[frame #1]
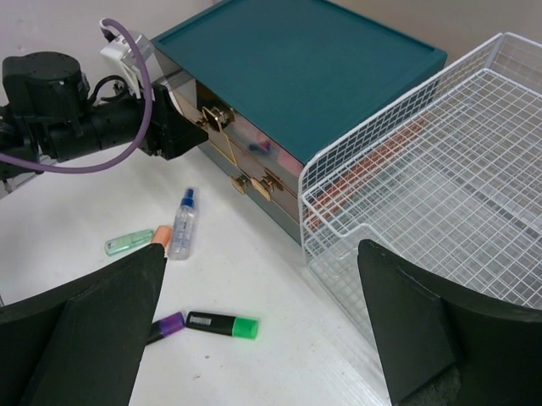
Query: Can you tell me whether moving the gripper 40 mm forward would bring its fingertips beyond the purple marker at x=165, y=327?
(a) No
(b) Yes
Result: a
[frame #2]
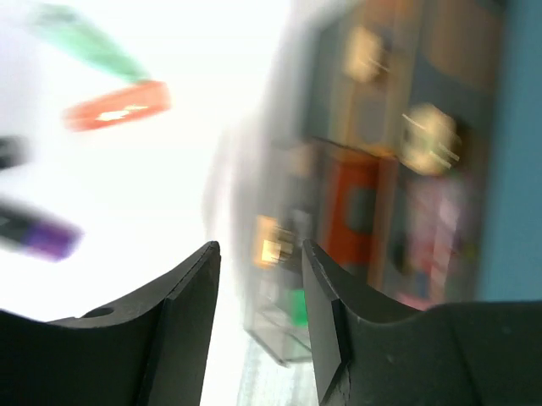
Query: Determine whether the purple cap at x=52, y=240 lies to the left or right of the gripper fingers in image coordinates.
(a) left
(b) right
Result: a
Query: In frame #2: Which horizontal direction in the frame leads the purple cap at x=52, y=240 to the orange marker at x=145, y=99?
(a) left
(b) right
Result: b
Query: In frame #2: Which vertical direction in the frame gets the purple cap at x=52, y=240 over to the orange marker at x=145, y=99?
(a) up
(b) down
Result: a
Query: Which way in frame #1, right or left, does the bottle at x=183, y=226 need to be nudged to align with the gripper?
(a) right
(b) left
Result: a
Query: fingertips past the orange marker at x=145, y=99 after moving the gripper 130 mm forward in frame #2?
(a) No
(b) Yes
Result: a
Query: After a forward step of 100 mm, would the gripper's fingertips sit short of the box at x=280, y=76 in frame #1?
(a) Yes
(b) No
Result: a
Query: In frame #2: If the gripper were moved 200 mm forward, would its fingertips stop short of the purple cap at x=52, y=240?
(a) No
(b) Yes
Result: a
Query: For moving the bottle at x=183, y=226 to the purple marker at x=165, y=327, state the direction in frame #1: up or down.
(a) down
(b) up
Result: a
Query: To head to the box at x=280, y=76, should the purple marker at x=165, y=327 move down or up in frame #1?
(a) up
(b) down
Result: a
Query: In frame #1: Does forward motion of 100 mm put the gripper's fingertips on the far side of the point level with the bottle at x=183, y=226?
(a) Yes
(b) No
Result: b
